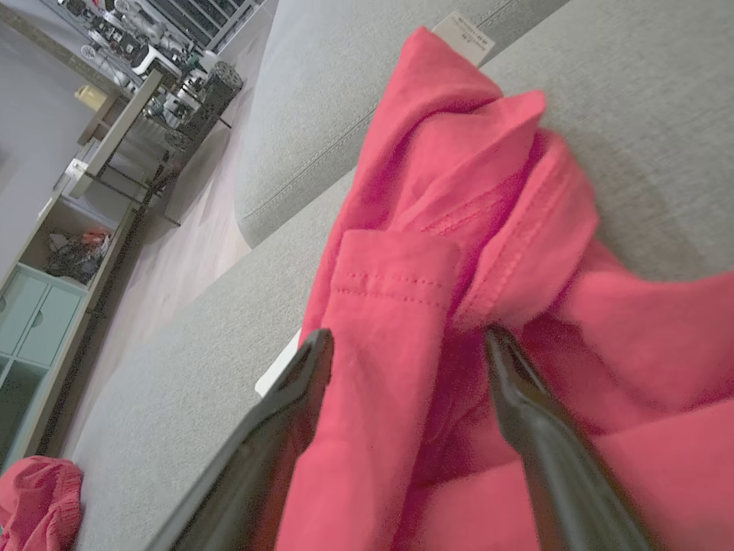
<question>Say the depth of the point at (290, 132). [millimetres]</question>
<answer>~501 mm</answer>
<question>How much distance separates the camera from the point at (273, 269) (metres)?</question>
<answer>~0.288 m</answer>
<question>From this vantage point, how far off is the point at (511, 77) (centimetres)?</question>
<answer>~20.6 cm</answer>
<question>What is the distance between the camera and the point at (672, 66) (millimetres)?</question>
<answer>~138 mm</answer>
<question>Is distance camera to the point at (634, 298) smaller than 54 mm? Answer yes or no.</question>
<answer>No</answer>
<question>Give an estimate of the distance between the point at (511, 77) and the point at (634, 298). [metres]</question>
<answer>~0.159 m</answer>
